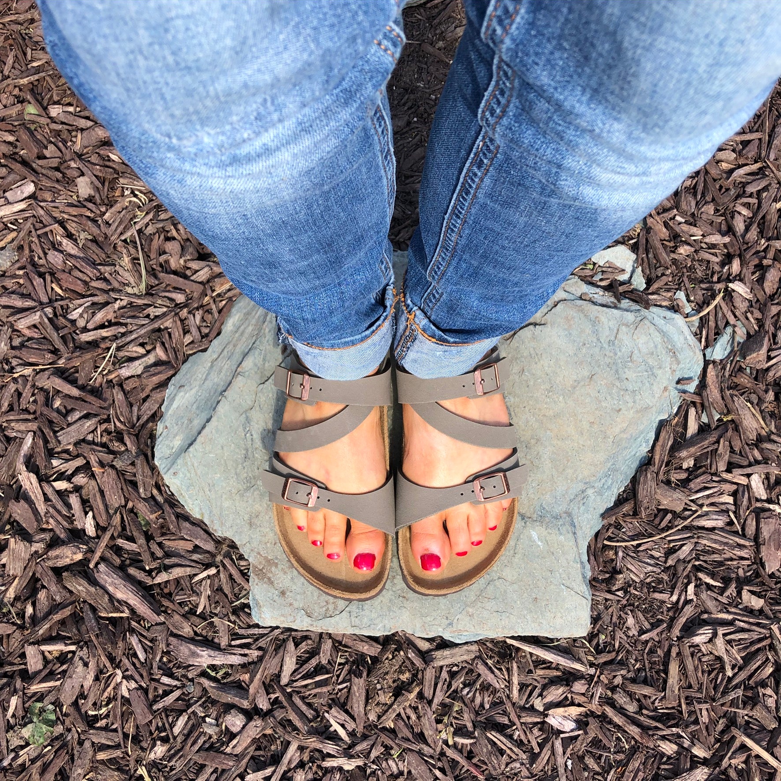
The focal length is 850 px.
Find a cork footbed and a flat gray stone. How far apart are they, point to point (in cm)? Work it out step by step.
Cork footbed: at (340, 568), depth ≈ 68.9 cm
Flat gray stone: at (562, 442), depth ≈ 74.6 cm
Offset across the image ≈ 21.6 cm
Depth offset = 74.6 − 68.9 = 5.7 cm
Total distance = √(offset across the image² + depth offset²) = √(21.6² + 5.7²) = 22.3 cm
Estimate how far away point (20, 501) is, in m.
0.731
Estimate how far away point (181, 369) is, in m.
0.766
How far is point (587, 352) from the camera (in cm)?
76.0
